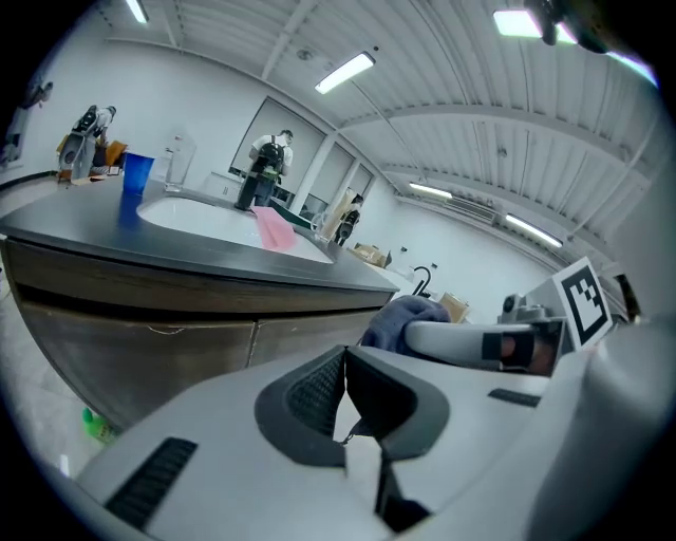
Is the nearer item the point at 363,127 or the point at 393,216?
the point at 363,127

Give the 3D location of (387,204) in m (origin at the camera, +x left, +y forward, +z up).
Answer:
(-1.460, 4.682, 2.073)

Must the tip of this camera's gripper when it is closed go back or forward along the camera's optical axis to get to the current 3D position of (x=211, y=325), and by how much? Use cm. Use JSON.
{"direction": "forward", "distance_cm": 6.4}

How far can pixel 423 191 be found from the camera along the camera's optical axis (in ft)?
13.015

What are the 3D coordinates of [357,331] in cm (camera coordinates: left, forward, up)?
(-5.2, 46.4, -18.5)

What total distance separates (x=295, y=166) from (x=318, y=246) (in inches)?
139.62

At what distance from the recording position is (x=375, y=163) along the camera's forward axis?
3827 mm

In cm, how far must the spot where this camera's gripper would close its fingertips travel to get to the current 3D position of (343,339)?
36.0

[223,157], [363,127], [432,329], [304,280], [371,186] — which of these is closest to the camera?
[432,329]

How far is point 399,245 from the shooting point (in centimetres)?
458.9

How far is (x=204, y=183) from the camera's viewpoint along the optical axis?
2.191m

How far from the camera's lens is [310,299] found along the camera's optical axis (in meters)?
0.259

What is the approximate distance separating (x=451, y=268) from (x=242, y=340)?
446.5cm

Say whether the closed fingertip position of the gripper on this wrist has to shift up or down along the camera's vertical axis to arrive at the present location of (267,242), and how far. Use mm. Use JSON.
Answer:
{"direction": "up", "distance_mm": 145}

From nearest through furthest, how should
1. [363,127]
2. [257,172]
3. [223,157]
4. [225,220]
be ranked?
[225,220] < [257,172] < [223,157] < [363,127]

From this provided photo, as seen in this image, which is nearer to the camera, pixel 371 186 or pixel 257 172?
pixel 257 172

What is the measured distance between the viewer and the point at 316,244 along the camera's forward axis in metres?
0.529

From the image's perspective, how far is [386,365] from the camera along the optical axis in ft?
0.254

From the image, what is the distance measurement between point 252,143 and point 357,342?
3743 millimetres

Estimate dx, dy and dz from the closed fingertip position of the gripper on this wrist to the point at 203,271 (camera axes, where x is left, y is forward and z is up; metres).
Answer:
(0.151, 0.026, 0.053)

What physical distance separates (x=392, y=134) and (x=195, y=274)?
3.732 m

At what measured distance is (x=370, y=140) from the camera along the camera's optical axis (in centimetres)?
302.6

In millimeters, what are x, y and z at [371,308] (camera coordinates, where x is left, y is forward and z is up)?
(-89, 448, -109)

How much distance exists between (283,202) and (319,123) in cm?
199.0

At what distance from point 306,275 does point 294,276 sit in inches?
1.02

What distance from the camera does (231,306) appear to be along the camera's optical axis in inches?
6.96

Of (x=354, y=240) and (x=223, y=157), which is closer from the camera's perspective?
(x=223, y=157)
